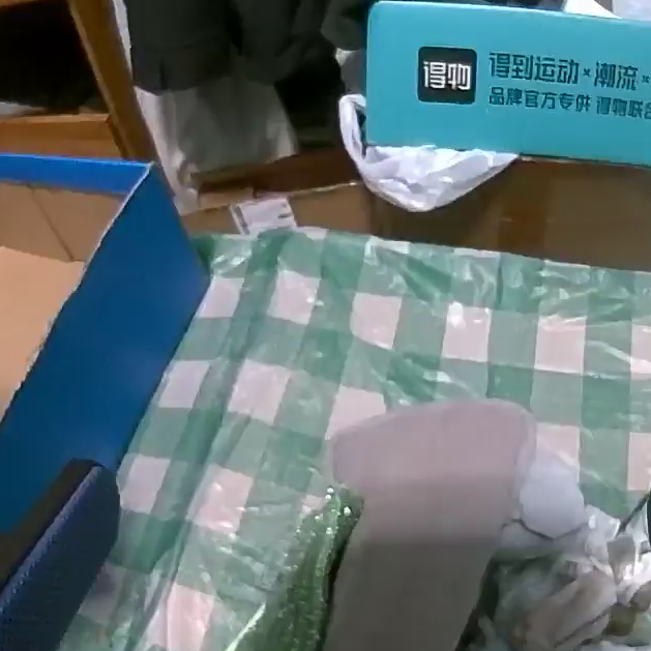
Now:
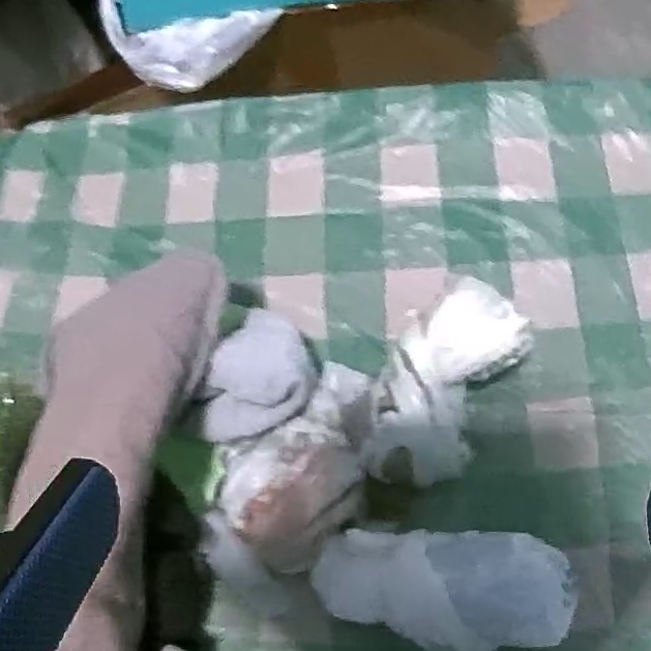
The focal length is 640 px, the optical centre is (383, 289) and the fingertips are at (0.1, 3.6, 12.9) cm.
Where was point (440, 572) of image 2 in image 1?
out of view
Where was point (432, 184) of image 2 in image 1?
out of view
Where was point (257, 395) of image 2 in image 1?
[548, 530]
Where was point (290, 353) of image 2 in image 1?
[580, 499]
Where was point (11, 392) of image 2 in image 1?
[347, 503]
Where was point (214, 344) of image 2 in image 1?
[521, 483]
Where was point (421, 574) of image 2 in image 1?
out of view
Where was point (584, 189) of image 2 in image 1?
out of view
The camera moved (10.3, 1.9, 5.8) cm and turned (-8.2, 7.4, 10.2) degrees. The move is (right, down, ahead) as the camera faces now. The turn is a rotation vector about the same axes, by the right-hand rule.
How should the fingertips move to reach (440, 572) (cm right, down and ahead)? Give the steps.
Match in image 1: out of view, so can't triangulate
Estimated depth ~ 19.7 cm
Right of the camera ~ 1.9 cm
Down from the camera ~ 9.4 cm
Offset = (right, down, depth) - fingertips = (1.9, 9.4, 19.7) - (0.1, 3.6, 12.9) = (1.8, 5.8, 6.8) cm
Between the fingers? no
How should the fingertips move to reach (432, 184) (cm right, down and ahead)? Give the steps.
Match in image 1: out of view, so can't triangulate
Estimated depth ~ 32.3 cm
Right of the camera = (x - centre x) * depth / focal length = (432 - 383) * 32.3 / 640 = 2.5 cm
Down from the camera = (y - centre y) * depth / focal length = (184 - 289) * 32.3 / 640 = -5.3 cm
Offset = (right, down, depth) - fingertips = (2.5, -5.3, 32.3) - (0.1, 3.6, 12.9) = (2.4, -8.9, 19.4) cm
Between the fingers? no
